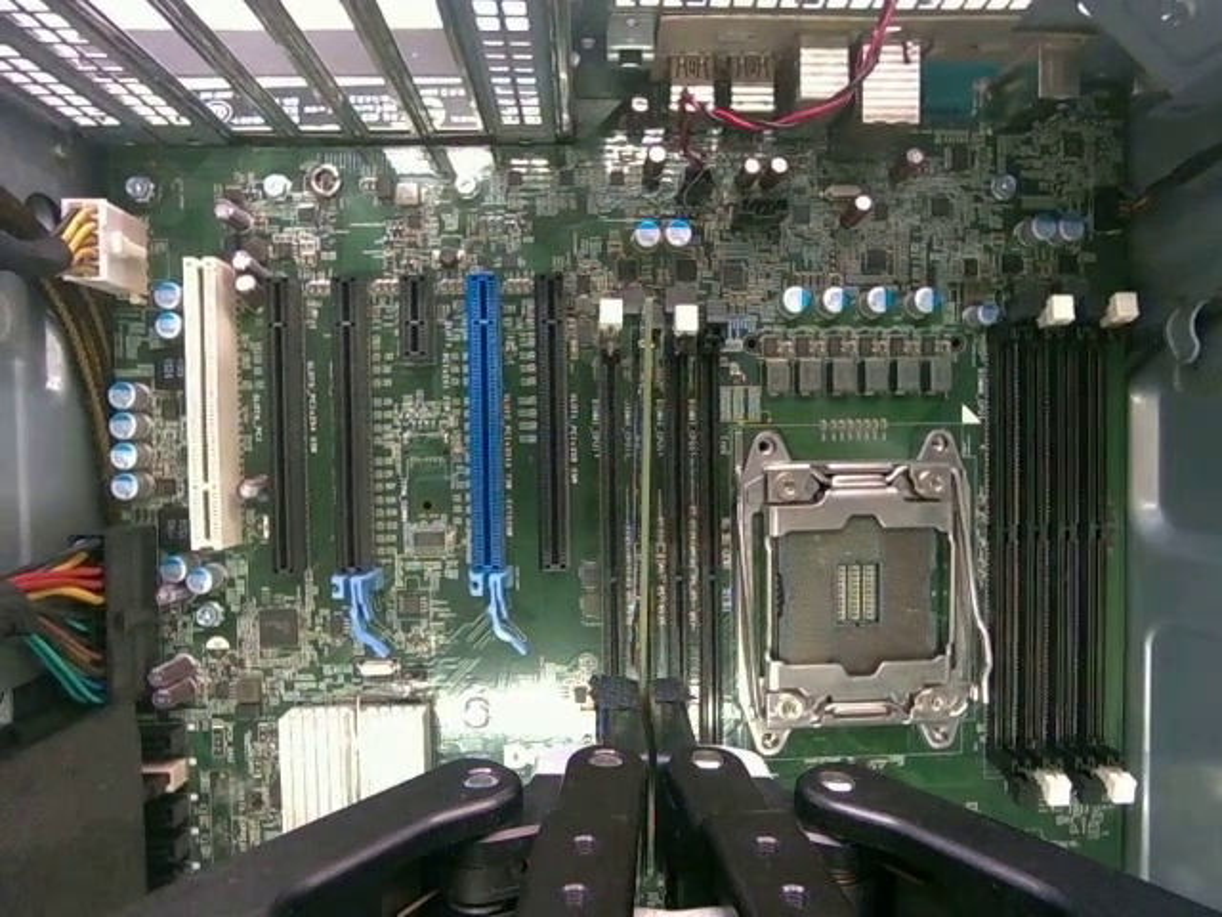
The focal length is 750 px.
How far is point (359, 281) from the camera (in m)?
0.231
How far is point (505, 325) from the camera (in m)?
0.236
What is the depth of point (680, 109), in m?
0.217
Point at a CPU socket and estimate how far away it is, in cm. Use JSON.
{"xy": [863, 631], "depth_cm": 24.0}
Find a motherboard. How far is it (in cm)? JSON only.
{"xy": [524, 425], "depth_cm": 23.7}
